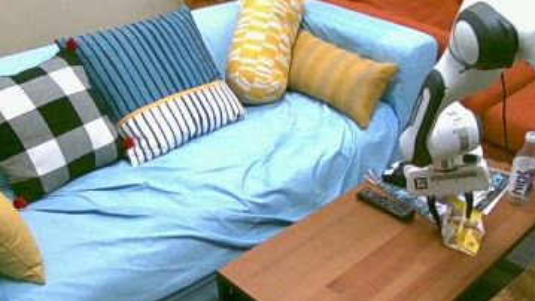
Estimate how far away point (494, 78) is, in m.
1.07
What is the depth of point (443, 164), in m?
1.36
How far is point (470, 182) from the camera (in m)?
1.39
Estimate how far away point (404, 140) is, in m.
1.25
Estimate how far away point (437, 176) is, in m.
1.41
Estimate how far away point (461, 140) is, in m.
1.24
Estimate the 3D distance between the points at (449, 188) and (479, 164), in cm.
9.4
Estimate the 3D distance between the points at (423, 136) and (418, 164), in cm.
7.8
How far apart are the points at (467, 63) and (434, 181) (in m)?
0.41
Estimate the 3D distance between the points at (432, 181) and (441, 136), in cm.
20.7
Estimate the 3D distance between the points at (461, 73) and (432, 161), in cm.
22.6
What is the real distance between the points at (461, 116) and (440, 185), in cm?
21.9
